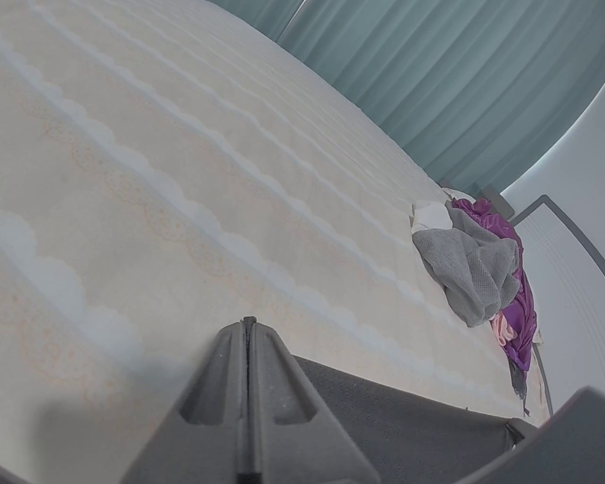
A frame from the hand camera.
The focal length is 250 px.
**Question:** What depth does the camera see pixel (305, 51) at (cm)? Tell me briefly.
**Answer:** 115.6 cm.

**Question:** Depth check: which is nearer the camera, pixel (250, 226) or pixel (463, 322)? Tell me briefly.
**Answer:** Pixel (250, 226) is nearer the lens.

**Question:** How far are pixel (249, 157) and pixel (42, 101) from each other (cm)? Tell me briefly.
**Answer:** I'd say 16.2 cm.

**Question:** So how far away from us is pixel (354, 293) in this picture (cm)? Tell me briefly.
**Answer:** Estimated at 18.8 cm.

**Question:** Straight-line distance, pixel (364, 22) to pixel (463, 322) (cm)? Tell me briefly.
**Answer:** It comes to 143.5 cm.

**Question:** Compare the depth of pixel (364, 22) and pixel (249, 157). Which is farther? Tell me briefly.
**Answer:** Pixel (364, 22) is deeper.

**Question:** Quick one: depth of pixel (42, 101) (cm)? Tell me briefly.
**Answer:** It's about 8.1 cm away.

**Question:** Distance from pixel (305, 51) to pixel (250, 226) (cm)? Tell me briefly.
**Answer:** Roughly 145.9 cm.

